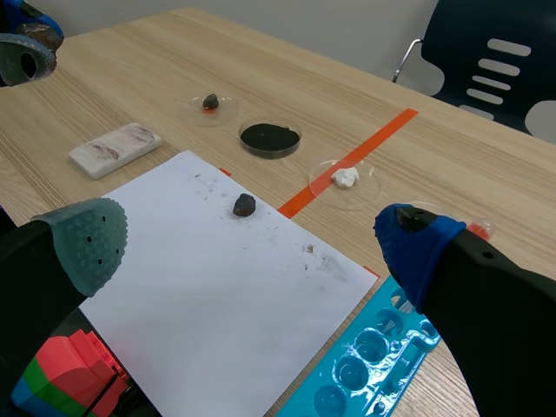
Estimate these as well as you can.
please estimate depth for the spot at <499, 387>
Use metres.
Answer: 0.07 metres
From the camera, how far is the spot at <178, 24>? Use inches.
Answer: 31 inches
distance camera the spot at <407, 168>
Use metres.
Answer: 0.46 metres
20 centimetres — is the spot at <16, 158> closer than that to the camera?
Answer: No
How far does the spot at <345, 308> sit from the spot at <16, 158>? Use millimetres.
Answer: 456 millimetres
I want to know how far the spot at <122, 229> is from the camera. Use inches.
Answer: 4 inches
